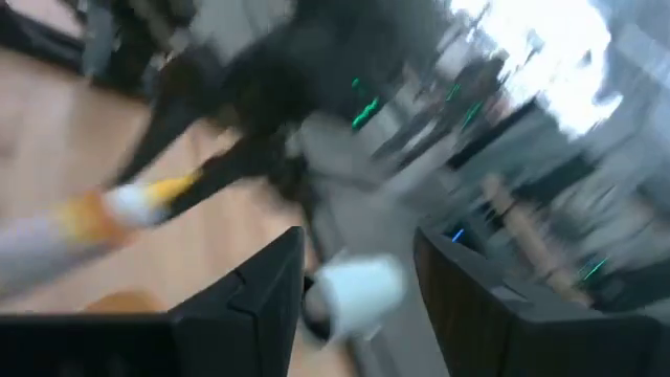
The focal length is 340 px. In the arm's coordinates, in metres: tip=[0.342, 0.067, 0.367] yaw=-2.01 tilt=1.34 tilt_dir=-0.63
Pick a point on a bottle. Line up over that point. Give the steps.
Bottle: pixel (105, 209)
Going straight down, the gripper lands: below the picture
Gap right in the picture ≈ -0.076 m
Gap up in the picture ≈ 0.053 m
Picture right, in the arm's axes = (cos(yaw), sin(yaw)) = (cos(-2.01), sin(-2.01)) = (-0.425, -0.905)
Picture up, in the arm's axes = (-sin(yaw), cos(yaw)) = (0.905, -0.425)
Move = gap right × picture right + gap up × picture up = -0.076 × (-0.425, -0.905) + 0.053 × (0.905, -0.425) = (0.080, 0.046) m
Goal = tip + move = (0.342, 0.067) + (0.080, 0.046) = (0.422, 0.113) m
Distance to move = √(0.080² + 0.046²) = 0.092 m
Lined up already (within 0.02 m)? 0.092 ≥ 0.02, so no
